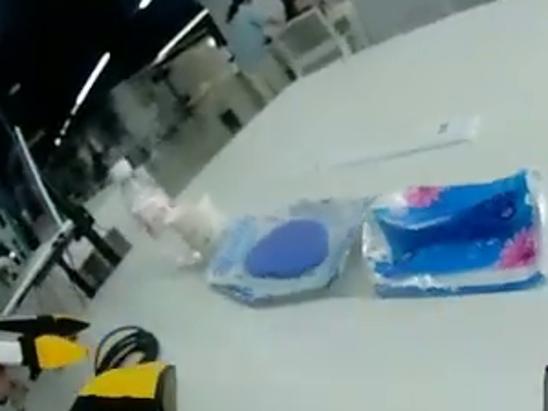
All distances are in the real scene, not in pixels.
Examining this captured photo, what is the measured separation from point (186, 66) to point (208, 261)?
5.48 metres

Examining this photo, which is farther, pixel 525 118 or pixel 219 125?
pixel 219 125

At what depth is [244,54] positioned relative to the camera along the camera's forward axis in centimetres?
361.5

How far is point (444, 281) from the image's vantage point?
240 mm

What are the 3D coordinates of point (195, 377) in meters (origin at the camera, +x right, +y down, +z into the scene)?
(-0.082, 0.163, 0.343)

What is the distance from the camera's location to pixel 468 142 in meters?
0.35

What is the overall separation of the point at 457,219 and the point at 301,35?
110.96 inches

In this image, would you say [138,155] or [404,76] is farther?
[138,155]

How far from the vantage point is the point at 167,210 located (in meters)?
0.53

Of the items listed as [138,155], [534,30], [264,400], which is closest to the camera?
[264,400]

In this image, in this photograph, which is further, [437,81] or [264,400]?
[437,81]

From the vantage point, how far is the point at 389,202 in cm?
31.8

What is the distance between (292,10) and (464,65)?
9.407 feet

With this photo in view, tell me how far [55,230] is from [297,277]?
679 mm

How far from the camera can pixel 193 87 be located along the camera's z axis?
5488 mm

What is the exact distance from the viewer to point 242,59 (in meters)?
3.65

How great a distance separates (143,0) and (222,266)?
5462 mm

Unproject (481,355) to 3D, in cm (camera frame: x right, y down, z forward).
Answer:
(11.3, 8.7, 18.4)

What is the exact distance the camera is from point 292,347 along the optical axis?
11.59 inches

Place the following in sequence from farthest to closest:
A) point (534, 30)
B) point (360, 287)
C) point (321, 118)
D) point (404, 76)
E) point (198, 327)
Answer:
point (321, 118)
point (404, 76)
point (534, 30)
point (198, 327)
point (360, 287)

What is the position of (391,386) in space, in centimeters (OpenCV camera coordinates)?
(6.7, 11.1, 20.9)

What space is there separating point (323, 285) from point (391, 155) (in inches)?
7.66

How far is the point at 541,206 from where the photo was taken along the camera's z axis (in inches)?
9.00
